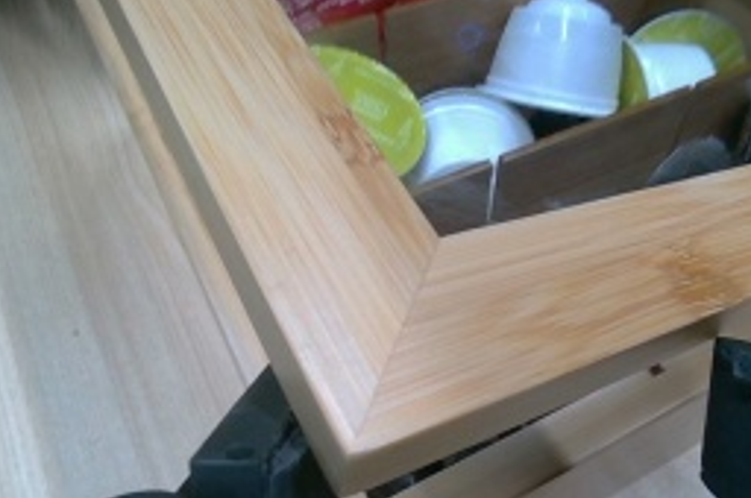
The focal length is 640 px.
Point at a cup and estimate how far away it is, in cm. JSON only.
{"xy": [555, 65], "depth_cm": 20.0}
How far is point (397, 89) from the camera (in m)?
0.192
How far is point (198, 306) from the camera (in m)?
0.226
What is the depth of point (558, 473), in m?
0.121
